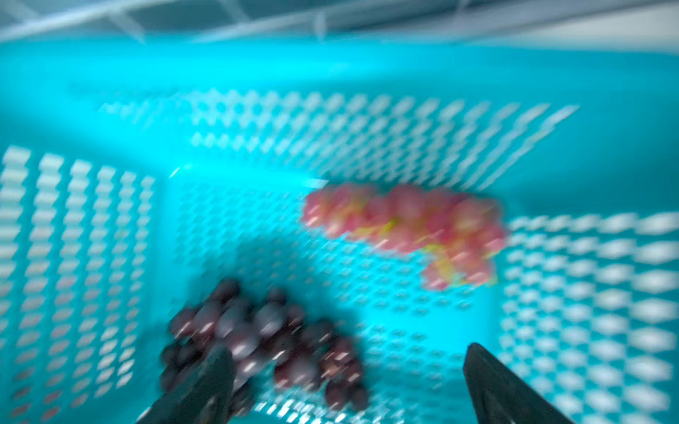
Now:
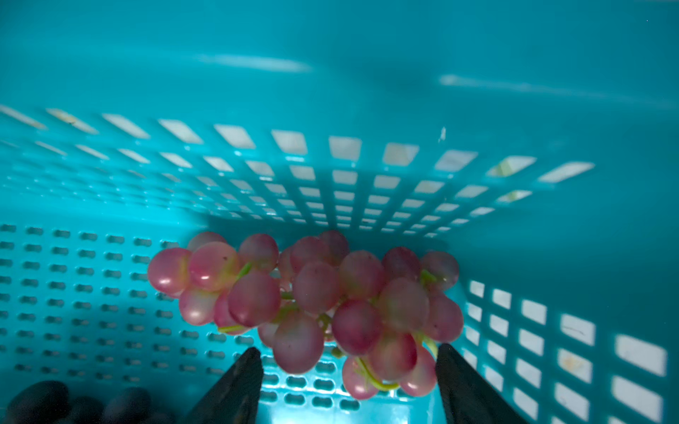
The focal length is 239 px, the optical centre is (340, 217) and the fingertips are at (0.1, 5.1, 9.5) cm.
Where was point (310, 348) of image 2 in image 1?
[406, 244]
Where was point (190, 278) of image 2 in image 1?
[330, 207]
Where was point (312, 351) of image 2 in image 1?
[407, 246]
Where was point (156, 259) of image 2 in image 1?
[307, 198]
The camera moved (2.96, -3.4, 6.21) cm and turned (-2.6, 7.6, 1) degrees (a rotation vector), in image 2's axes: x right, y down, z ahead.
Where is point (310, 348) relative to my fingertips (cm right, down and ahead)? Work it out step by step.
Match in image 1: (406, 244)
Lens distortion: small
Corrected for the turn = (406, 244) rotated by (2.6, -7.6, -1) degrees = (373, 232)
Parallax in y = 232 - 348 = -116 px
Pixels from centre = 232 - 217 = 15 px
Depth = (focal length × move down - pixels from centre × move ahead) / parallax = (239 × (-3.4) - 15 × 6.21) / (-116) = (-812.6 - 93.15) / (-116) = -905.75 / (-116) = 7.8 cm
Right of the camera ≈ -1.0 cm
Down from the camera ≈ 4.0 cm
From the fingertips = (right, down, depth) - fingertips = (-1.0, 4.0, 7.8) - (0.1, 5.1, 9.5) = (-1.1, -1.1, -1.7) cm
Between the fingers? maybe
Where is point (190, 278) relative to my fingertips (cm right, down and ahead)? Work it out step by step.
Match in image 1: (330, 207)
Lens distortion: small
Corrected for the turn = (330, 207) rotated by (2.6, -7.6, -1) degrees = (298, 196)
Parallax in x = 298 - 190 = 108 px
Pixels from centre = 298 - 340 = -42 px
Depth = (focal length × move right - pixels from centre × move ahead) / parallax = (239 × 2.96 - (-42) × 6.21) / 108 = (707.44 - (-260.82)) / 108 = 968.26 / 108 = 9.0 cm
Right of the camera ≈ -5.6 cm
Down from the camera ≈ 2.1 cm
From the fingertips = (right, down, depth) - fingertips = (-5.6, 2.1, 9.0) - (0.1, 5.1, 9.5) = (-5.7, -3.0, -0.5) cm
Between the fingers? no
